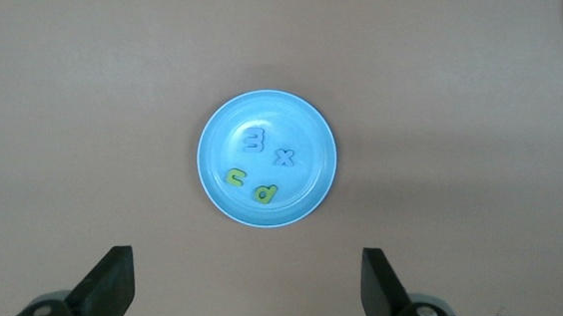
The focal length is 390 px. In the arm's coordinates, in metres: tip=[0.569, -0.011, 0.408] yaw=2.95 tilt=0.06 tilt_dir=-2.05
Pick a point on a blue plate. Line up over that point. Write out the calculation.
Blue plate: pixel (267, 154)
Going straight down, the gripper lands at: (260, 158)
Gap right in the image ~ 0.010 m
Gap up in the image ~ 0.006 m
Image right, in the arm's axes = (cos(yaw), sin(yaw)) = (cos(2.95), sin(2.95)) = (-0.982, 0.190)
Image up, in the arm's axes = (-sin(yaw), cos(yaw)) = (-0.190, -0.982)
Move = gap right * image right + gap up * image up = 0.010 * (-0.982, 0.190) + 0.006 * (-0.190, -0.982) = (-0.011, -0.004) m
Goal = tip + move = (0.569, -0.011) + (-0.011, -0.004) = (0.558, -0.015) m
Length of the move = sqrt((-0.011)**2 + (-0.004)**2) = 0.012 m
Lined up before moving (within 0.02 m)? 0.012 < 0.02, so yes
